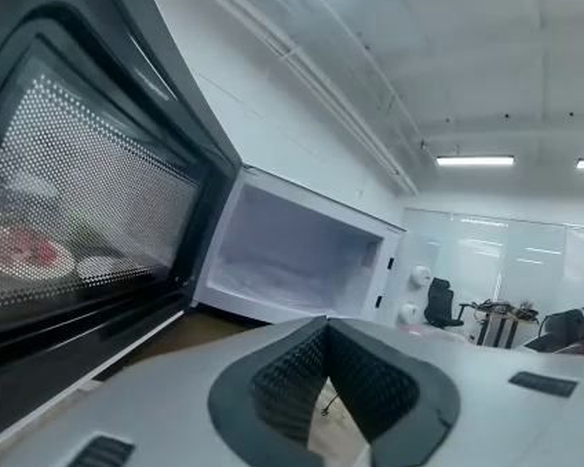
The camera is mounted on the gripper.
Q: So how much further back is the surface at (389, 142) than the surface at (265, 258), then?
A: ~263.9cm
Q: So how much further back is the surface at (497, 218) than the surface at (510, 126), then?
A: ~68.8cm
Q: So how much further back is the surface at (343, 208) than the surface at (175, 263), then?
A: ~9.4cm
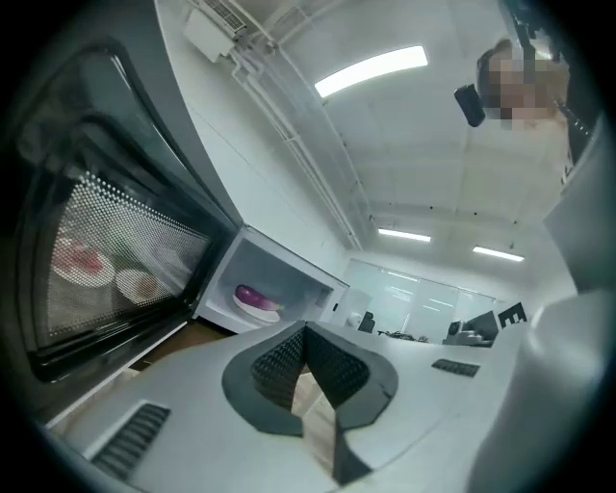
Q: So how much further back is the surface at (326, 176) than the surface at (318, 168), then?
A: ~55.6cm
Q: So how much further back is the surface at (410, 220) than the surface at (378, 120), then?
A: ~137.5cm
